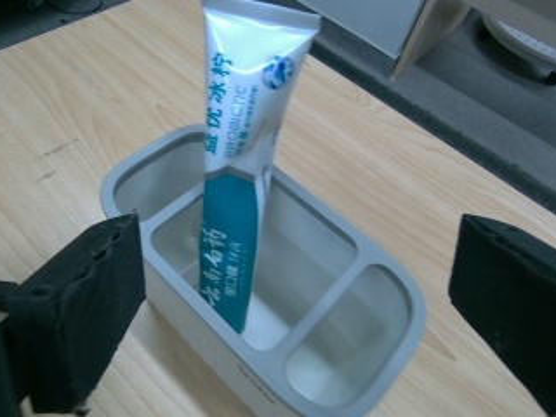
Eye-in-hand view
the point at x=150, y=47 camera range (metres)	0.402
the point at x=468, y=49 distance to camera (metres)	1.608
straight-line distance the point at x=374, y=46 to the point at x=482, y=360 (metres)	1.366
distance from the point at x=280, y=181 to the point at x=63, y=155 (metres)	0.223
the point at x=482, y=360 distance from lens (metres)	0.271
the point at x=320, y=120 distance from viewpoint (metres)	0.380
